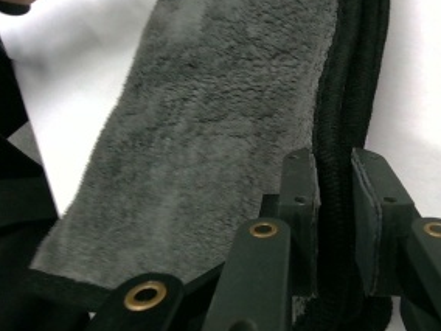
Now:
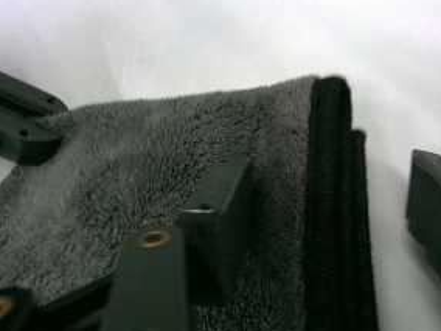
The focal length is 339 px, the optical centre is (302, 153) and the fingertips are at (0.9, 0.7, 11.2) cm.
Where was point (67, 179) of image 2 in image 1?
[196, 13]
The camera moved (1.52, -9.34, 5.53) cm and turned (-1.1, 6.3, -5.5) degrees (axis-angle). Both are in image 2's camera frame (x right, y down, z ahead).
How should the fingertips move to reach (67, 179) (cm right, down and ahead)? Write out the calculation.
In image 1: (196, 13)
Lens distortion: small
Corrected for the turn = (196, 13) rotated by (1.1, -6.3, 5.5) degrees = (168, -12)
Parallax in y = -12 - 179 = -191 px
Pixels from centre = -12 - 153 = -165 px
Depth = (focal length × move down - pixels from centre × move ahead) / parallax = (339 × (-9.34) - (-165) × 5.53) / (-191) = (-3166.26 - (-912.45)) / (-191) = -2253.81 / (-191) = 11.8 cm
Right of the camera = (x - centre x) × depth / focal length = (67 - 302) × 11.8 / 339 = -8.2 cm
Down from the camera = (y - centre y) × depth / focal length = (179 - 153) × 11.8 / 339 = 0.9 cm
From the fingertips = (right, down, depth) - fingertips = (-8.2, 0.9, 11.8) - (0.9, 0.7, 11.2) = (-9.1, 0.2, 0.6) cm
Between the fingers? no
